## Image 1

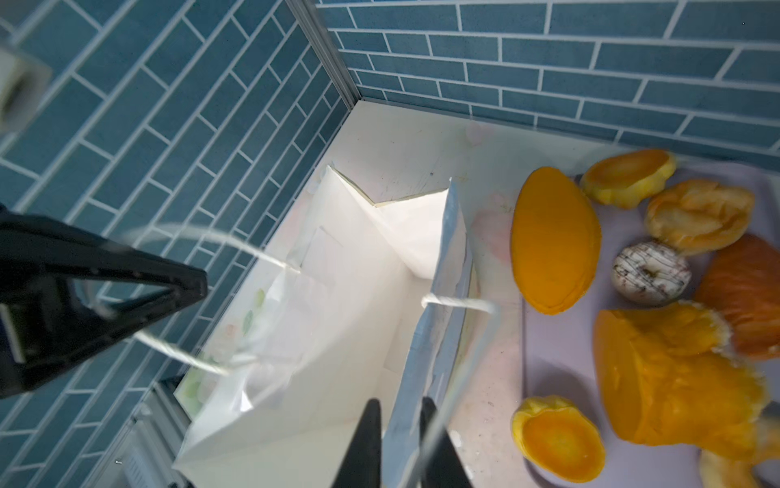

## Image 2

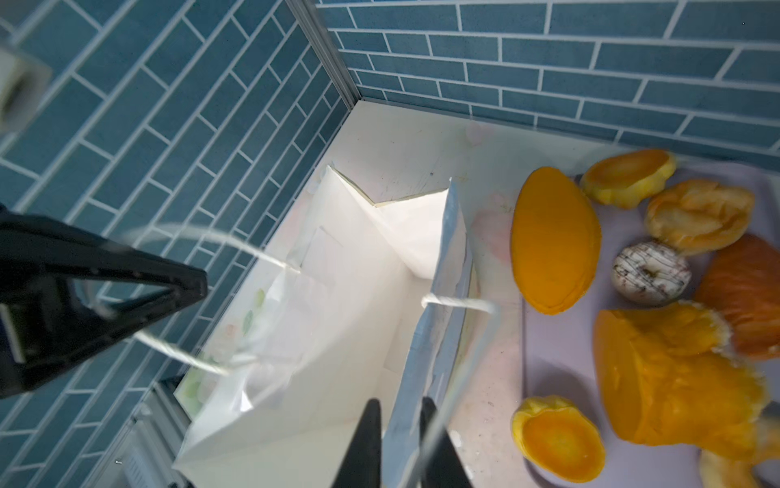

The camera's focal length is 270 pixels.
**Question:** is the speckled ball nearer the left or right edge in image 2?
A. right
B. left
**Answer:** A. right

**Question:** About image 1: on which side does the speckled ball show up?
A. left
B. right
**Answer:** B. right

